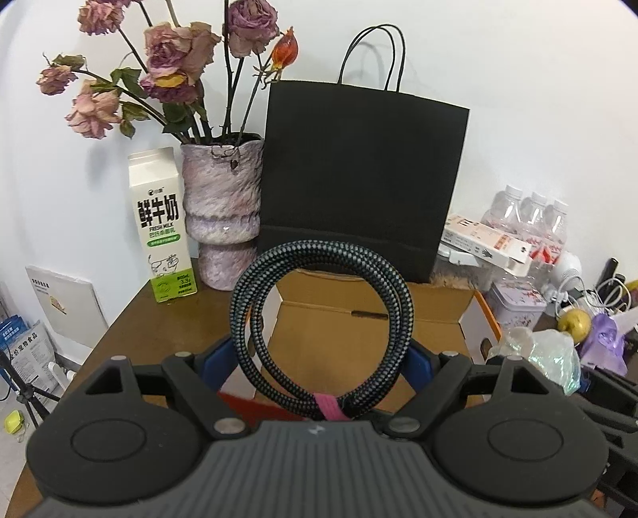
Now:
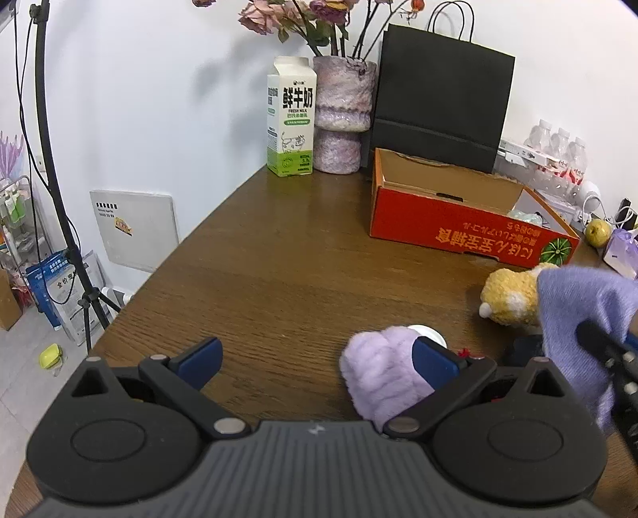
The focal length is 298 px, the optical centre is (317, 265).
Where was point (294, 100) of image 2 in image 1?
[154, 214]
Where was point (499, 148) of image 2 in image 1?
[443, 243]
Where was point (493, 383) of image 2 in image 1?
on the gripper
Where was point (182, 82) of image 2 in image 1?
[77, 165]
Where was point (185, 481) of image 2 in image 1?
on the gripper
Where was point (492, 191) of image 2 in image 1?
[429, 302]
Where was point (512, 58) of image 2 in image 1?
[466, 110]
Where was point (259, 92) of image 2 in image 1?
hidden
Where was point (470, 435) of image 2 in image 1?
on the gripper
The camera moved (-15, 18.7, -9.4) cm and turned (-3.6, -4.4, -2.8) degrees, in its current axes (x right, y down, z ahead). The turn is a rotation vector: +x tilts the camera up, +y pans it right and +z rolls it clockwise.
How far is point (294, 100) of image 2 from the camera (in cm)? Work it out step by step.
Match in image 1: (154, 214)
Lens distortion: too large to triangulate
Depth ~ 46.3 cm
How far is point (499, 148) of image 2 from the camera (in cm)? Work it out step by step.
Match in image 1: (443, 243)
Lens distortion: too large to triangulate
Depth ~ 48.6 cm
